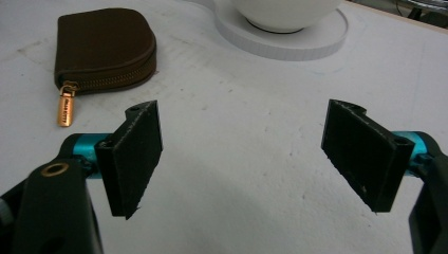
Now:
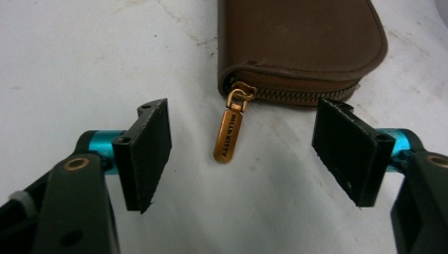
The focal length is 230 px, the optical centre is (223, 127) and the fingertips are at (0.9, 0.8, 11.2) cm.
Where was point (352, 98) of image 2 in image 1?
[152, 79]
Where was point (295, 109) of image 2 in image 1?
[113, 91]
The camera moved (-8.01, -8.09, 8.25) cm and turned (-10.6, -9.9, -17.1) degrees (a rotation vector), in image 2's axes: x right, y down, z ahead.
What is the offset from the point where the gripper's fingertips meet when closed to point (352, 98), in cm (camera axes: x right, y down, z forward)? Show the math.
Match in image 1: (152, 79)
Lens distortion: small
Without the rotation = (152, 79) rotated by (10.6, 9.9, 17.1) degrees = (214, 21)
Disparity in x = 214 - 352 = -138 px
Pixels from centre = 214 - 223 = -9 px
Depth = (focal length * move right - pixels from centre * move ahead) / disparity = (230 * (-8.01) - (-9) * 8.25) / (-138) = (-1842.3 - (-74.25)) / (-138) = -1768.05 / (-138) = 12.8 cm
Right of the camera = (x - centre x) * depth / focal length = (352 - 223) * 12.8 / 230 = 7.2 cm
Down from the camera = (y - centre y) * depth / focal length = (98 - 127) * 12.8 / 230 = -1.6 cm
Offset = (right, down, depth) - fingertips = (7.2, -1.6, 12.8) - (0.9, 0.8, 11.2) = (6.3, -2.4, 1.6) cm
Is that point where the fingertips would close? no
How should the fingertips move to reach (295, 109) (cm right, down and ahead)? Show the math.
Match in image 1: (113, 91)
Lens distortion: small
Without the rotation = (113, 91) rotated by (10.6, 9.9, 17.1) degrees = (175, 24)
Disparity in x = 175 - 295 = -120 px
Pixels from centre = 175 - 223 = -48 px
Depth = (focal length * move right - pixels from centre * move ahead) / disparity = (230 * (-8.01) - (-48) * 8.25) / (-120) = (-1842.3 - (-396)) / (-120) = -1446.3 / (-120) = 12.1 cm
Right of the camera = (x - centre x) * depth / focal length = (295 - 223) * 12.1 / 230 = 3.8 cm
Down from the camera = (y - centre y) * depth / focal length = (109 - 127) * 12.1 / 230 = -0.9 cm
Offset = (right, down, depth) - fingertips = (3.8, -0.9, 12.1) - (0.9, 0.8, 11.2) = (2.9, -1.7, 0.9) cm
Is that point where the fingertips would close? maybe
